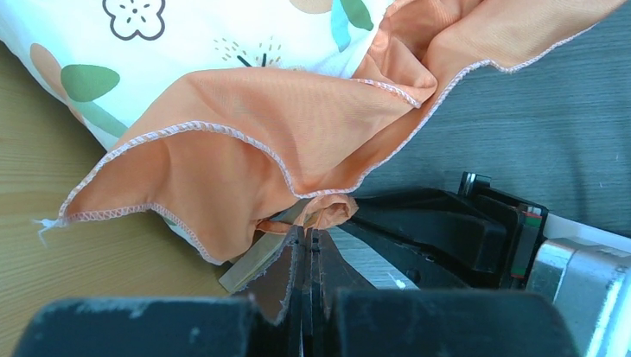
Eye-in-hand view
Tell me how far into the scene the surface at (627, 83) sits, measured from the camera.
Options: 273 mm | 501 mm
273 mm
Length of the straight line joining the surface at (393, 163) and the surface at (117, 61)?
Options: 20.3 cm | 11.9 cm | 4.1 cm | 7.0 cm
20.3 cm
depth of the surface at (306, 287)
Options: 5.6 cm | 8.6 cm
8.6 cm
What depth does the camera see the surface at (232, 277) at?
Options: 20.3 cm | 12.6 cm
20.3 cm
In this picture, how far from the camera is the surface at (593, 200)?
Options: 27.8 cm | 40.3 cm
27.8 cm
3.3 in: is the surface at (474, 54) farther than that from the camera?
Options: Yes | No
Yes
